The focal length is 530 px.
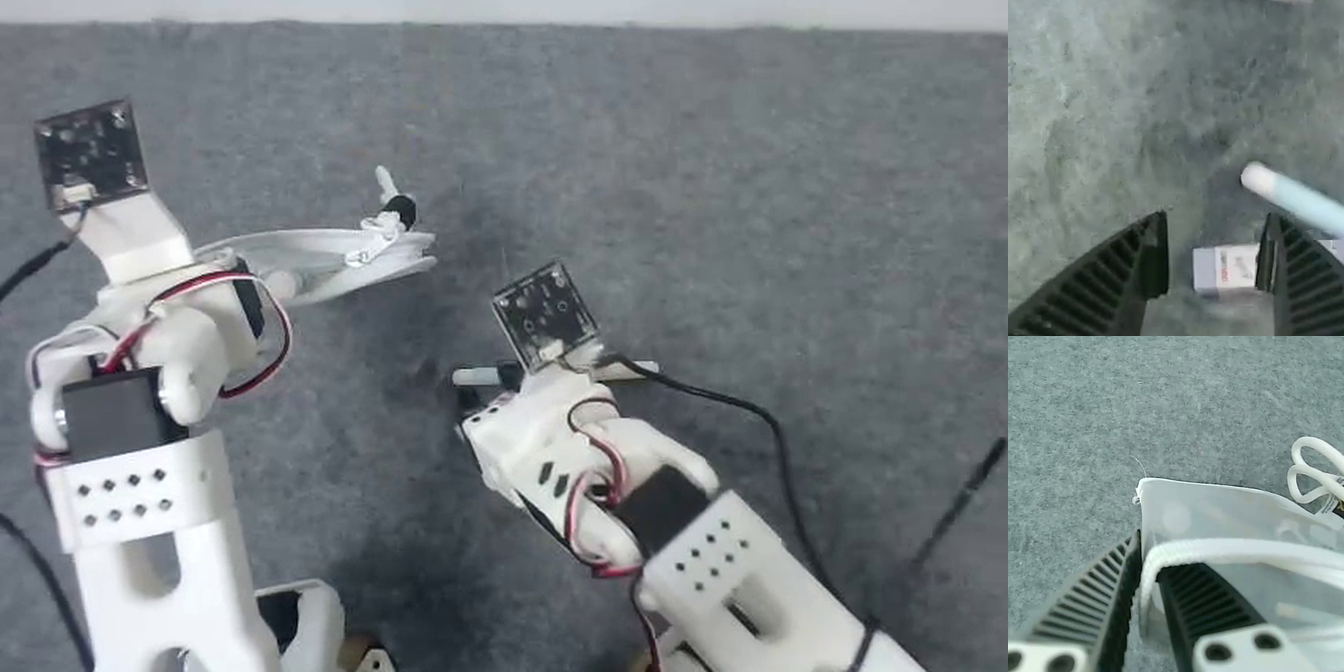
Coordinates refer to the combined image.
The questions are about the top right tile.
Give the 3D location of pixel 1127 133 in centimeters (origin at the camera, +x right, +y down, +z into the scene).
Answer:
(-2.2, -1.6, 24.6)

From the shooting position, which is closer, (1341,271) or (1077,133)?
(1341,271)

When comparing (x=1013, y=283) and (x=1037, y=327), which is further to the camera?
(x=1013, y=283)

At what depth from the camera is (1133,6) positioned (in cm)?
27.2

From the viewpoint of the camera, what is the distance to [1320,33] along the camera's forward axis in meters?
0.244

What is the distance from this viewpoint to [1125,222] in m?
0.231

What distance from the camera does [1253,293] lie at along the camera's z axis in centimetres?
20.6

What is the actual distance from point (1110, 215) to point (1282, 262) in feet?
0.429

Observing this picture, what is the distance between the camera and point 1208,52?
0.829ft

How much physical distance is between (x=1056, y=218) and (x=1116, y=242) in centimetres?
12.4

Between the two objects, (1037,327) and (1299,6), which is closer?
(1037,327)

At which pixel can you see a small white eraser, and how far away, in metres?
(1225, 269), 0.202 metres

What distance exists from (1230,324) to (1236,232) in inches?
1.42

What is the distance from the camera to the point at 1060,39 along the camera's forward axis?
27.4 cm

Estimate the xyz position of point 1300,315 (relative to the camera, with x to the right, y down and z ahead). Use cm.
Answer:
(2.3, 2.7, 9.7)

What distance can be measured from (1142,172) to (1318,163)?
7.8cm

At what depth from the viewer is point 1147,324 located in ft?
0.702

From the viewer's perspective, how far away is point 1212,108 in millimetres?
241
